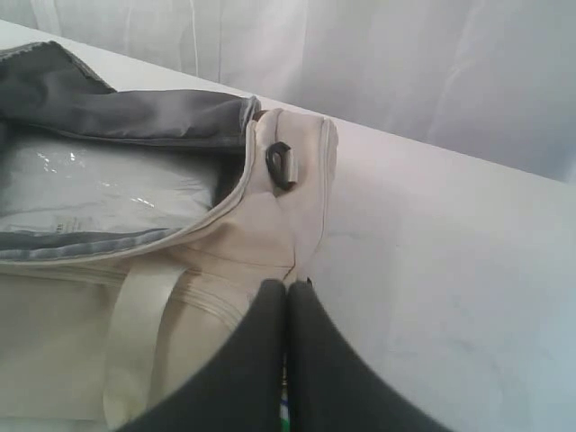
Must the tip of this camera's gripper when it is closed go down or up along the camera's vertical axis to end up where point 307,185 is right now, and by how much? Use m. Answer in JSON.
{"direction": "up", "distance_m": 0.041}

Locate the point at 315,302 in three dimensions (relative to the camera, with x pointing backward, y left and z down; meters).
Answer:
(-0.102, -0.006, 0.024)

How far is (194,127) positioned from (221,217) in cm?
19.1

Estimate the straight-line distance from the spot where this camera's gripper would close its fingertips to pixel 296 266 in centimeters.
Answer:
21.3

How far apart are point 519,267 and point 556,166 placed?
297 mm

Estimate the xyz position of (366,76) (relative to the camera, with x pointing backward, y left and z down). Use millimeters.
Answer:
(-750, -134, -204)

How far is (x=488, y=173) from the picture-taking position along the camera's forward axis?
2.198 feet

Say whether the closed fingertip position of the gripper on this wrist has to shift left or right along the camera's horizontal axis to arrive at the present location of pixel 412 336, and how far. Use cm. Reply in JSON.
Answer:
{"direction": "right", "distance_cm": 12.7}

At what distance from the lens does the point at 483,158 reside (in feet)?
2.53

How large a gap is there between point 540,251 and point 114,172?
20.23 inches

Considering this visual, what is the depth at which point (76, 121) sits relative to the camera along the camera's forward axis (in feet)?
1.56

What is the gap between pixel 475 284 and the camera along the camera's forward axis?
1.668 ft

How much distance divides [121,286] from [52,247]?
54 millimetres

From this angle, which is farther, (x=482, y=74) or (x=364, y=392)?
(x=482, y=74)

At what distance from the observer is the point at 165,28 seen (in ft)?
2.71

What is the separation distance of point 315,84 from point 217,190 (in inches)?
15.48

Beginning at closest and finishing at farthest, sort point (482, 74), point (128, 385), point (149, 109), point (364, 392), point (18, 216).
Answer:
point (364, 392) → point (128, 385) → point (18, 216) → point (149, 109) → point (482, 74)

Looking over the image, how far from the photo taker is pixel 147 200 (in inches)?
17.74

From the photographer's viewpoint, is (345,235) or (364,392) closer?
(364,392)

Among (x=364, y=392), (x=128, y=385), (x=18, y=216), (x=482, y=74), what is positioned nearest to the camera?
(x=364, y=392)

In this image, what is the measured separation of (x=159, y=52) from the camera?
86.0 cm

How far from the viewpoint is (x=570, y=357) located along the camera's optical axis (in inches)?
17.71

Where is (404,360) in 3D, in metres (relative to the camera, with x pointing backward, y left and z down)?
(-0.431, -0.113, 0.158)

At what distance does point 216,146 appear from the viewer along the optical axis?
47.6 centimetres

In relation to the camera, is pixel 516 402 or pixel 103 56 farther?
pixel 103 56

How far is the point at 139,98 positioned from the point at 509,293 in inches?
19.41

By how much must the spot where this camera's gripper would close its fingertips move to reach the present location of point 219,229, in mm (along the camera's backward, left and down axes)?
(-191, 47, -9)
